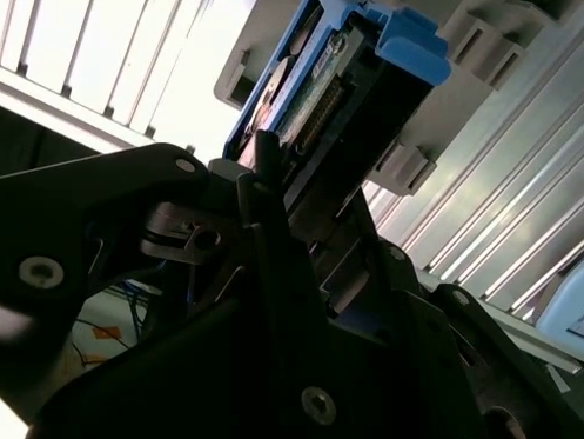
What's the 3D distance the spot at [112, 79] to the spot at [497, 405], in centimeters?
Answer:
39 cm or so.
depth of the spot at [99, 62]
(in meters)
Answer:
Around 0.39 m.
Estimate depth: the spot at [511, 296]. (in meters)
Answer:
Around 0.53 m.
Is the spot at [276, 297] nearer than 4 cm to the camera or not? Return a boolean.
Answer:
False
